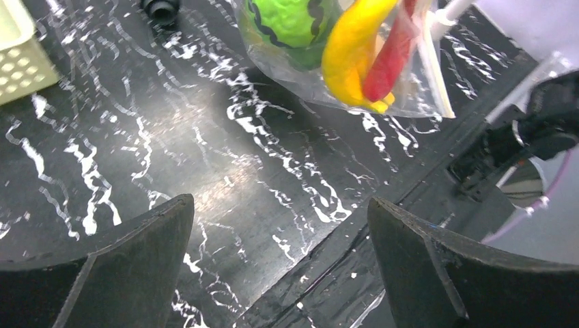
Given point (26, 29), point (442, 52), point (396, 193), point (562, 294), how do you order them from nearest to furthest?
point (562, 294), point (26, 29), point (396, 193), point (442, 52)

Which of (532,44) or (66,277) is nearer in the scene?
(66,277)

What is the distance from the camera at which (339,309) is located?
356 millimetres

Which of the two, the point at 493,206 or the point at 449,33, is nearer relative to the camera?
the point at 493,206

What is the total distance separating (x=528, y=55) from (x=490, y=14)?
0.358 feet

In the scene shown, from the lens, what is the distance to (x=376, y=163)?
424mm

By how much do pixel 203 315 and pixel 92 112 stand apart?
0.279 m

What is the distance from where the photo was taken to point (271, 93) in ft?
1.390

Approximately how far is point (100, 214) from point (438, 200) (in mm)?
445

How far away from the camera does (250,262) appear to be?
1.149 feet

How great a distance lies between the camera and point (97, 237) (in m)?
0.090

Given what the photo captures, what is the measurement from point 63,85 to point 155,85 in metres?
0.109

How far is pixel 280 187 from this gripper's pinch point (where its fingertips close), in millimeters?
236

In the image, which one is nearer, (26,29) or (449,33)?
(26,29)

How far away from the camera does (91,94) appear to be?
37.1 cm

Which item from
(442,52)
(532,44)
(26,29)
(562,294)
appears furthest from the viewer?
(532,44)

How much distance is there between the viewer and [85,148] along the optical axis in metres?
0.350

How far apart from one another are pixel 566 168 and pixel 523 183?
0.097 meters

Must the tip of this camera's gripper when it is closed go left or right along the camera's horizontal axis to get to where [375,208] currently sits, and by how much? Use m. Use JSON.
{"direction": "right", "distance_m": 0.045}

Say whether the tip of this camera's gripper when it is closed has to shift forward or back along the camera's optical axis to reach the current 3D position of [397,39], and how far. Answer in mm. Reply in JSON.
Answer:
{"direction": "forward", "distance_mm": 127}

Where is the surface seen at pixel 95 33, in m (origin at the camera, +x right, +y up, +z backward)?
(-0.257, 0.181, -0.396)

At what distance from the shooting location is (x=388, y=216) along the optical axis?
12.1cm

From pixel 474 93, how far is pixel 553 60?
22.2 cm

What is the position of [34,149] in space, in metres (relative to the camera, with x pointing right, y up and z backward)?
(-0.290, 0.020, -0.338)

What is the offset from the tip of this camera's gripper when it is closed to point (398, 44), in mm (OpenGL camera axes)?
(111, 134, -130)

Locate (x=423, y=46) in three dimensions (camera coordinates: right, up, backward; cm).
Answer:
(13.2, 11.3, -27.7)

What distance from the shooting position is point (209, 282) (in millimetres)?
335
